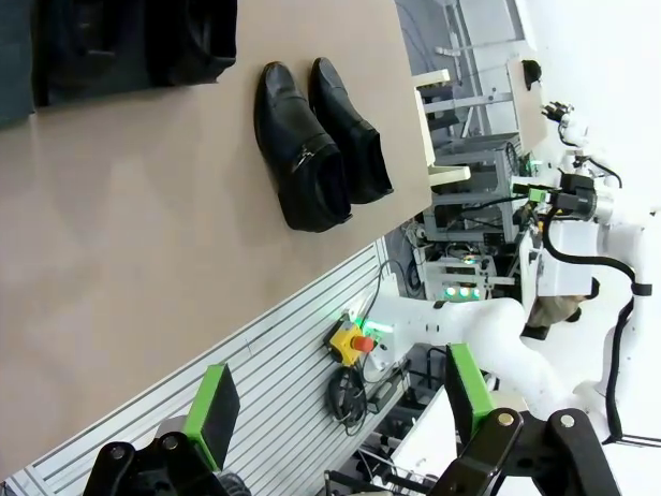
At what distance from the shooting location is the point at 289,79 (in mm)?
572

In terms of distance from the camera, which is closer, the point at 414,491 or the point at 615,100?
the point at 414,491

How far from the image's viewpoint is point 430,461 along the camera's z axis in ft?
3.831

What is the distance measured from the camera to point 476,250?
8.951 feet

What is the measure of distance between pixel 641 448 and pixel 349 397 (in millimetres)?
2682

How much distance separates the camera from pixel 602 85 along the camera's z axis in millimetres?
2698

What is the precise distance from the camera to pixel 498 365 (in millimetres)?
782

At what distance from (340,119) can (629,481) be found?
3.002m

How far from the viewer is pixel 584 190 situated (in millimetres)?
682

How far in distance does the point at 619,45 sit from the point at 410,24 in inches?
76.99

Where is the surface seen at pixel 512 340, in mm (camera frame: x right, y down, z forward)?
(404, 206, 787)

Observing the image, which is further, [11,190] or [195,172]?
[195,172]

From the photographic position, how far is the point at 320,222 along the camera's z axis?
1.918ft

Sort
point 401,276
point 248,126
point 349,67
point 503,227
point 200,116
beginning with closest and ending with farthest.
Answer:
point 200,116 < point 248,126 < point 349,67 < point 503,227 < point 401,276

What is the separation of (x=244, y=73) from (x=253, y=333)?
479 millimetres

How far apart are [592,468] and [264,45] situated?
64.9 centimetres

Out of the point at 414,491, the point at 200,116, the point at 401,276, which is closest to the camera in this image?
the point at 200,116

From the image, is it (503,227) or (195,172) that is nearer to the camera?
(195,172)

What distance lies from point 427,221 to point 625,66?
241.3cm

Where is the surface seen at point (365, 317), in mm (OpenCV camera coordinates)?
(91, 180, 1004)

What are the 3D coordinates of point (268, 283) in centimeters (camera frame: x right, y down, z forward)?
(-9.6, 5.5, 59.7)

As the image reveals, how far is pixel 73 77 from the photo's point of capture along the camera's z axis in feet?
0.902

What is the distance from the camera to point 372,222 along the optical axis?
0.819 meters
